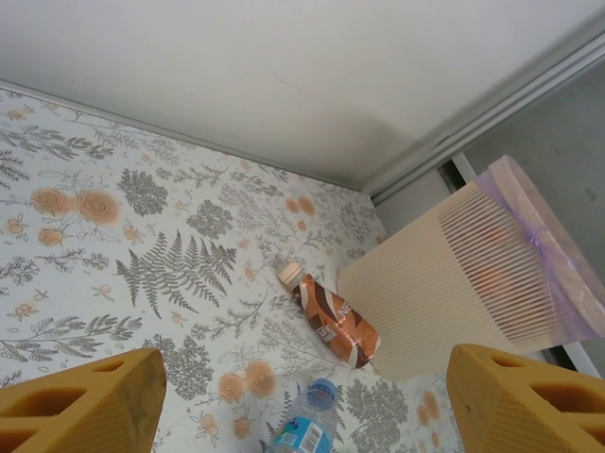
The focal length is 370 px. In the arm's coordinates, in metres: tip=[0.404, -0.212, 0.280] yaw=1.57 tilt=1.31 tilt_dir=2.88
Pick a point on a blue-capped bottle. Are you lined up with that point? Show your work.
Blue-capped bottle: pixel (307, 431)
Going straight down, the gripper lands: below the picture
Offset right in the picture ≈ 0.191 m
Offset up in the picture ≈ 0.058 m
Picture right, in the arm's axes = (cos(yaw), sin(yaw)) = (cos(1.57), sin(1.57)) = (0.001, 1.000)
Picture up, in the arm's axes = (-sin(yaw), cos(yaw)) = (-1.000, 0.001)
Move = offset right × picture right + offset up × picture up = 0.191 × (0.001, 1.000) + 0.058 × (-1.000, 0.001) = (-0.058, 0.191) m
Goal = tip + move = (0.404, -0.212) + (-0.058, 0.191) = (0.346, -0.021) m
Length of the move = √((-0.058)² + 0.191²) = 0.200 m
Lined up (within 0.02 m)? 0.200 ≥ 0.02, so no
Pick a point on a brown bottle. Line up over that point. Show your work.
Brown bottle: pixel (338, 325)
Going straight down, the gripper lands: below the picture
Offset right in the picture ≈ 0.267 m
Offset up in the picture ≈ 0.201 m
Picture right, in the arm's axes = (cos(yaw), sin(yaw)) = (cos(1.57), sin(1.57)) = (0.001, 1.000)
Picture up, in the arm's axes = (-sin(yaw), cos(yaw)) = (-1.000, 0.001)
Move = offset right × picture right + offset up × picture up = 0.267 × (0.001, 1.000) + 0.201 × (-1.000, 0.001) = (-0.201, 0.267) m
Goal = tip + move = (0.404, -0.212) + (-0.201, 0.267) = (0.203, 0.055) m
Length of the move = √((-0.201)² + 0.267²) = 0.334 m
Already lined up (within 0.02 m)? 0.334 ≥ 0.02, so no
